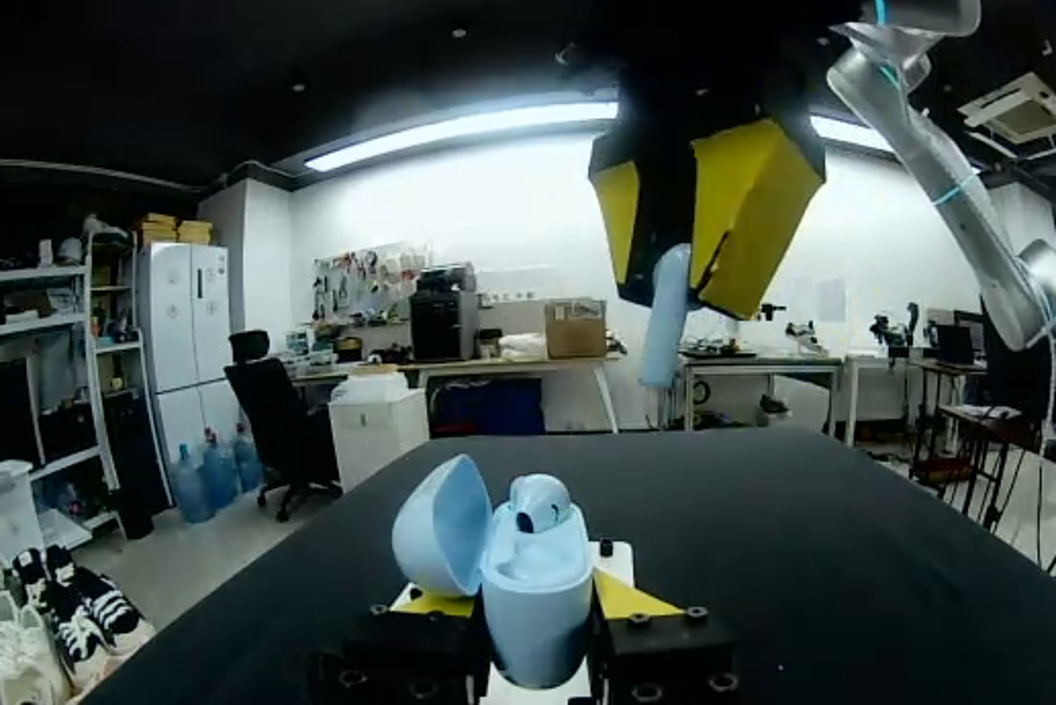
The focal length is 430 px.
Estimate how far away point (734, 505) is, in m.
0.401
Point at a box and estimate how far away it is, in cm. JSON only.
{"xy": [577, 319], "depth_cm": 244.7}
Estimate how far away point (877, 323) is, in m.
2.317
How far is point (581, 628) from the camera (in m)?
0.081
